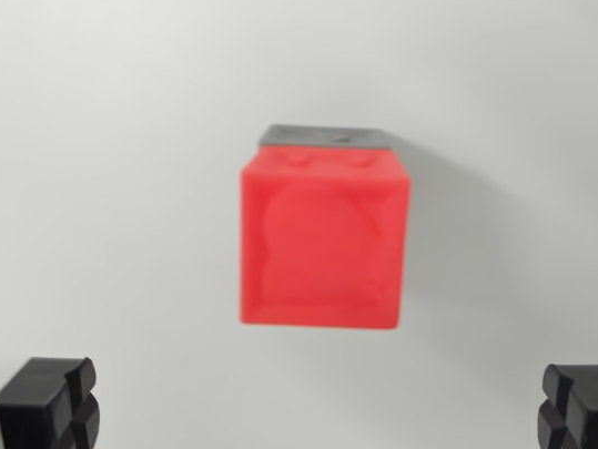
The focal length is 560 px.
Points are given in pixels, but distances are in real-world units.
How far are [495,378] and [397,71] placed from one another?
177mm

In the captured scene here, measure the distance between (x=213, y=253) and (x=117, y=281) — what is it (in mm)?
54

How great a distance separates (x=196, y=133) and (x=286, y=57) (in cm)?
5.8

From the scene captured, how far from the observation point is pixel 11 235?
30.1 cm

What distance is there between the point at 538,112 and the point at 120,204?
21.4cm

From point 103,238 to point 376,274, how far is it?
0.169 meters

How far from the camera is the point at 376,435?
325mm

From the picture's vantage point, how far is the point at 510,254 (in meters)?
0.291

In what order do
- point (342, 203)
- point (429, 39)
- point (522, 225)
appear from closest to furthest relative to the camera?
point (342, 203) < point (429, 39) < point (522, 225)

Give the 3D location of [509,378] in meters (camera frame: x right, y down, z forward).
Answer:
(0.118, 0.087, 0.311)

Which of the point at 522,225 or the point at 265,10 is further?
the point at 522,225

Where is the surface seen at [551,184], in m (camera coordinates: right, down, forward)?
(0.128, -0.020, 0.280)

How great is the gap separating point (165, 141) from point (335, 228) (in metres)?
0.133

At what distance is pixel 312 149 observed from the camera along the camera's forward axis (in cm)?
22.5

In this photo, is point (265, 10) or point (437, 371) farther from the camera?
point (437, 371)

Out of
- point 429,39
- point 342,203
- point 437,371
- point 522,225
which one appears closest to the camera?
point 342,203

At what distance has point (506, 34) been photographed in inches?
10.32

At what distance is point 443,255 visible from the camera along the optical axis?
0.293 meters

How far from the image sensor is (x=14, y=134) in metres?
0.286

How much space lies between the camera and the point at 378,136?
0.266 m

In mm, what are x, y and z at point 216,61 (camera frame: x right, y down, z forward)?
(-39, -78, 272)

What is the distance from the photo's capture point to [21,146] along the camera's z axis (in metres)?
0.288

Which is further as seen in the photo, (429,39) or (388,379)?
(388,379)
